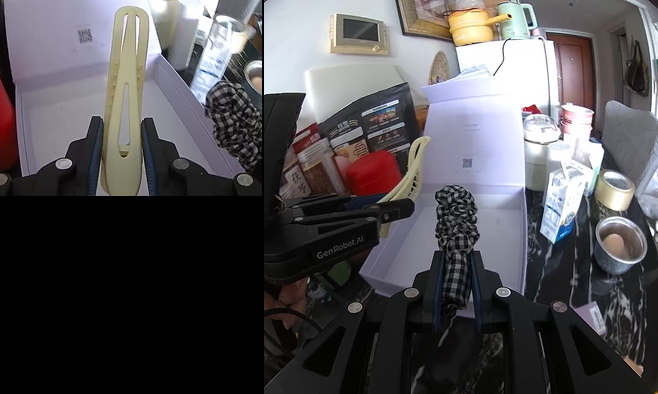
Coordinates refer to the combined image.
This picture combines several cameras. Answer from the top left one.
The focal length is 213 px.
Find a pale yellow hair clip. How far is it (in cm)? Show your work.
Position in the image: (125, 83)
Opposite edges: (105, 105), (141, 107)
Span in the image = √((141 − 105)² + (107 − 105)²) = 36 px
Actual span ≈ 2.0 cm
Depth = focal length × actual span / span in the image = 213 × 2.0 / 36 = 11.8 cm
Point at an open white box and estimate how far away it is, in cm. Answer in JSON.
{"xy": [58, 111], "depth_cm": 30.1}
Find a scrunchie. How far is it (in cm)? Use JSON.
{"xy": [239, 124], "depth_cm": 11.0}
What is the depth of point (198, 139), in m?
0.27
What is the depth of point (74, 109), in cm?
30.5
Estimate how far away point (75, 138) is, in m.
0.27
